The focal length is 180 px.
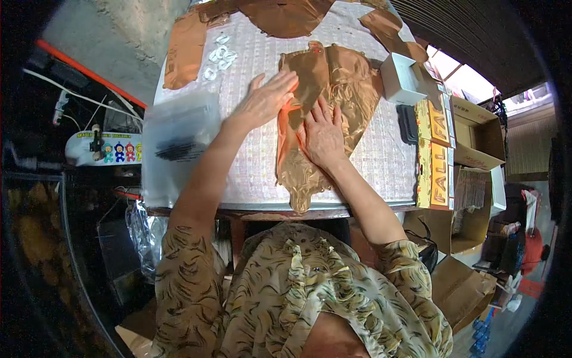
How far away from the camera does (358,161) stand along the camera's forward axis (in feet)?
1.298

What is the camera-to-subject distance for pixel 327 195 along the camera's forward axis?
39.3 cm

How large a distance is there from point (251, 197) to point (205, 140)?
168mm

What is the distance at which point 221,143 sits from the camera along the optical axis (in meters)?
0.331

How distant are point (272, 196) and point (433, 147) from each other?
18.04 inches

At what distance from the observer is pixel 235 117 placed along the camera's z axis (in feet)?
1.116

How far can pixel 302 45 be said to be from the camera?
0.410 metres

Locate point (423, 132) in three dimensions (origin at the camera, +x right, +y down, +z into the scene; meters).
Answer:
(0.382, -0.124, 0.378)

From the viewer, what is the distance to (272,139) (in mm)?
403

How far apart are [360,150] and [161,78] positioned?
0.589m

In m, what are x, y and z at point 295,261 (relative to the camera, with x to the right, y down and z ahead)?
(0.021, 0.129, 0.264)

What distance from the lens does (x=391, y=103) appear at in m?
0.398

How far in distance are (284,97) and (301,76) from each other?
0.093 m

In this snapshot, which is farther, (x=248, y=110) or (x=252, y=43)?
(x=252, y=43)

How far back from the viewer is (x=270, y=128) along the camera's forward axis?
1.330ft

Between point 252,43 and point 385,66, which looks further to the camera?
point 252,43

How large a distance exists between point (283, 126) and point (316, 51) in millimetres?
248

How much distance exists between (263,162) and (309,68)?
0.273 metres

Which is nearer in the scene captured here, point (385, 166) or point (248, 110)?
point (248, 110)

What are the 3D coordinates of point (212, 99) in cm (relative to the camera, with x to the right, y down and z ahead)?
(-17.2, -19.4, 40.0)

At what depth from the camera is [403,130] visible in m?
0.384
